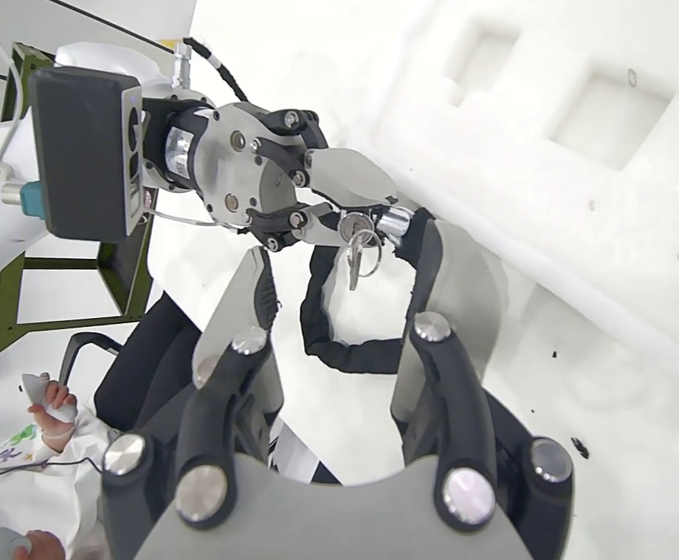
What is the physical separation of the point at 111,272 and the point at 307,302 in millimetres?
1095

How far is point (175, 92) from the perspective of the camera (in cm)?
22.6

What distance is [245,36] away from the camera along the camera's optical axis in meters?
0.429

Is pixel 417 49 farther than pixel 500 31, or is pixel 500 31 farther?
pixel 417 49

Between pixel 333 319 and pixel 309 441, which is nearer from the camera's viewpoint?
pixel 333 319

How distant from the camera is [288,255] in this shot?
41.1 centimetres

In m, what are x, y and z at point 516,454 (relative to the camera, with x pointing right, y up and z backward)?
(0.036, -0.036, -0.072)

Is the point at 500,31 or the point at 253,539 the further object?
the point at 500,31

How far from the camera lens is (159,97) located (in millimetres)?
215

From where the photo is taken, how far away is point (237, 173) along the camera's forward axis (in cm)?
21.0

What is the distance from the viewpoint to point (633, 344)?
0.592 ft

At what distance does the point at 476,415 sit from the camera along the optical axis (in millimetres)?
73

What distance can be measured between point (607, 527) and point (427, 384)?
0.840 ft

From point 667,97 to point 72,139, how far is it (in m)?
0.281

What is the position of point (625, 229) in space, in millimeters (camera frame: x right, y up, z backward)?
(156, 27, -182)

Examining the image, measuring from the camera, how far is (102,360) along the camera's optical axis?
2308 millimetres

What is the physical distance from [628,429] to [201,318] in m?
0.511

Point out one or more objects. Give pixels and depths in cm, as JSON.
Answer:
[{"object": "key", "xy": [355, 247], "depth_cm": 19.0}]
